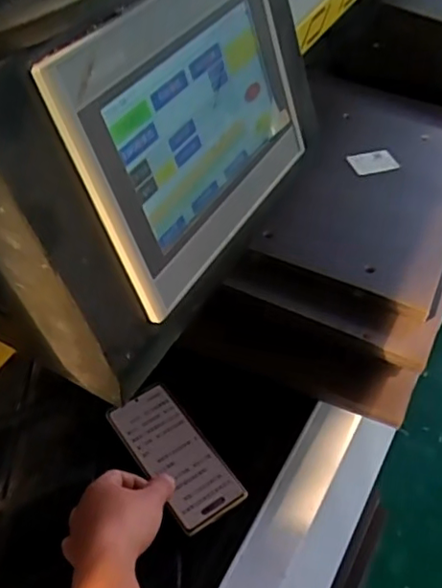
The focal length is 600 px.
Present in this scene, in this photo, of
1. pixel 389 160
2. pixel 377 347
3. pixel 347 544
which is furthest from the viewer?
pixel 389 160

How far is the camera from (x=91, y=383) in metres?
0.347

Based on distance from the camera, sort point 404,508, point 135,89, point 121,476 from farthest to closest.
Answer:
point 404,508
point 121,476
point 135,89

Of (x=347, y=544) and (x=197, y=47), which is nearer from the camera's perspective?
(x=197, y=47)

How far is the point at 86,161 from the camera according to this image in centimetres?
28.8

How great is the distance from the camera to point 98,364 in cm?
32.6

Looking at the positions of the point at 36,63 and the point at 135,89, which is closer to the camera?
the point at 36,63

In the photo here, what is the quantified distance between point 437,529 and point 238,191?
1.362 m

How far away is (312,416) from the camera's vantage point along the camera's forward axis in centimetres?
70.0

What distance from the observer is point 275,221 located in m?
0.753

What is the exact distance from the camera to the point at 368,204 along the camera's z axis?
805mm

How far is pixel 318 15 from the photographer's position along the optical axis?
765mm

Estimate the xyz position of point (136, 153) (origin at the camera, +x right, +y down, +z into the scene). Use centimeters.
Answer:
(-4.4, -7.4, 31.7)

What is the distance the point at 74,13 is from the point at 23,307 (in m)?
0.152

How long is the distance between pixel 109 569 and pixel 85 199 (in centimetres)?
26.1

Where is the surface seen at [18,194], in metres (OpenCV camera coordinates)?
(-0.090, -0.044, 0.264)

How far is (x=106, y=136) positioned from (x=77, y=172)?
0.023m

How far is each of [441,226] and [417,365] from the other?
9.78 inches

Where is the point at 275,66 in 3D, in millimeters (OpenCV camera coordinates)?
(36, -152, 412)

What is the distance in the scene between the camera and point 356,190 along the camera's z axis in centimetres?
80.5

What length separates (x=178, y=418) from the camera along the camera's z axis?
653 millimetres

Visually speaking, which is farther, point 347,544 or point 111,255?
point 347,544

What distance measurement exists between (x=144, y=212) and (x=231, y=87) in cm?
11.2
